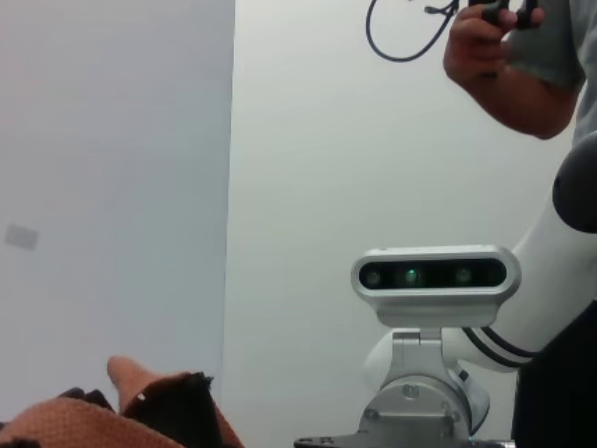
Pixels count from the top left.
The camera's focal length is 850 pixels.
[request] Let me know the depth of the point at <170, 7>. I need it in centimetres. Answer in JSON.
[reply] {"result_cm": 86.0}
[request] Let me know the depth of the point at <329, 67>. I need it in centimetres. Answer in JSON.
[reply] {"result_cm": 185.2}
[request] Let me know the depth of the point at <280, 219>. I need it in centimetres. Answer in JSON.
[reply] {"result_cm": 179.5}
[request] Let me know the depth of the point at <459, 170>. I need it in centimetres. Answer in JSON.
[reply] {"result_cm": 186.5}
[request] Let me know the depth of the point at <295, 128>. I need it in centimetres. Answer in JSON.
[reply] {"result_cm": 182.5}
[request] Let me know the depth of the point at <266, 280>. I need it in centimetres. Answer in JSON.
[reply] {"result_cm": 177.4}
